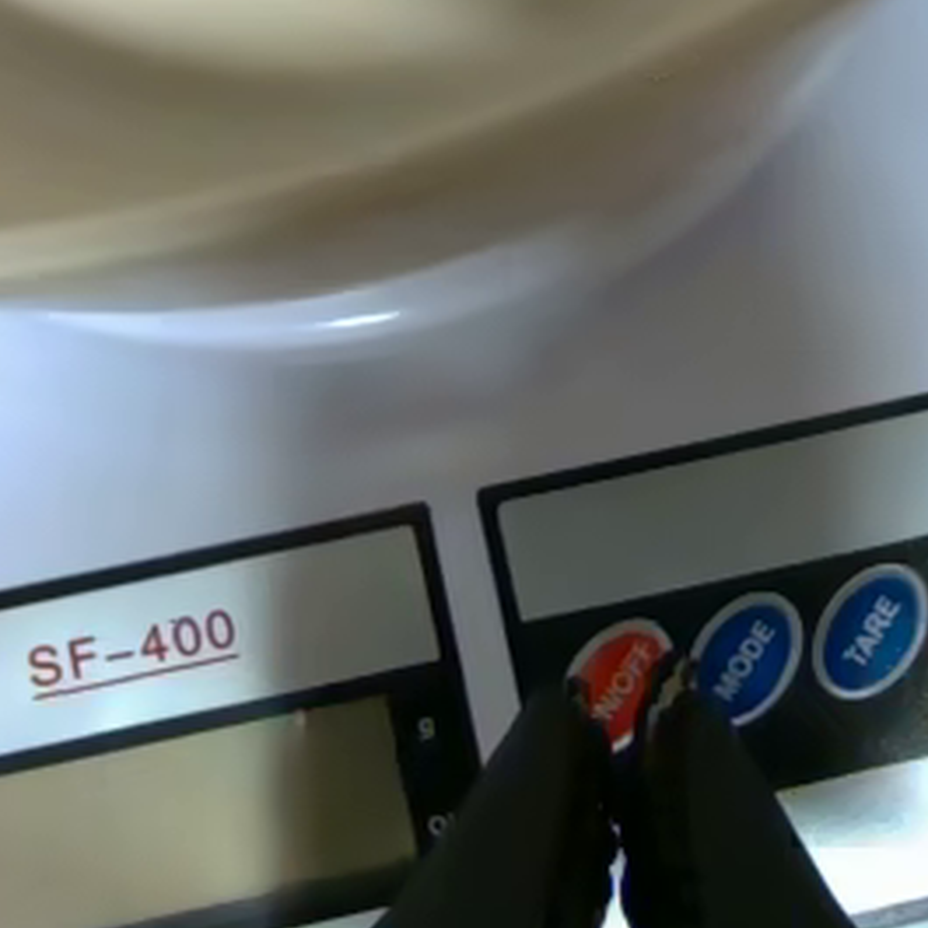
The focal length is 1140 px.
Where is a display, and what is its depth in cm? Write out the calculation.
Location: (82, 849)
Edges: (147, 748), (180, 923)
Apparent span = sqrt((180 - 147)^2 + (923 - 748)^2) = 178 px
Actual span ≈ 1.9 cm
Distance from the camera = focal length * actual span / apparent span = 1140 * 1.9 / 178 = 12.2 cm
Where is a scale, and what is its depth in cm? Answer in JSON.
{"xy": [183, 583], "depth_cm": 12.2}
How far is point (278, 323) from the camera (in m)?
0.124
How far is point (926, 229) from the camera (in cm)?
12.8
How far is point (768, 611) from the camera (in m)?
0.124
